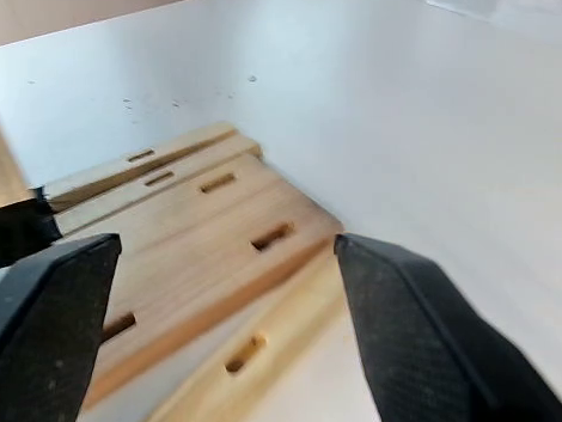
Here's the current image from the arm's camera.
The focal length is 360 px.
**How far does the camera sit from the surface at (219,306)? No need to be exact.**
23 centimeters

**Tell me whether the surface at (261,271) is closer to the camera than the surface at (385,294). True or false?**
false

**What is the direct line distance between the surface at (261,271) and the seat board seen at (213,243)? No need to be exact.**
5 centimeters

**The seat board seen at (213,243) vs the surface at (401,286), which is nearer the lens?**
the surface at (401,286)

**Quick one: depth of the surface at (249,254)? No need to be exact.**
26 centimeters

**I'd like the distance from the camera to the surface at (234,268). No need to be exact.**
25 centimeters

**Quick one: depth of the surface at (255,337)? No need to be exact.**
22 centimeters

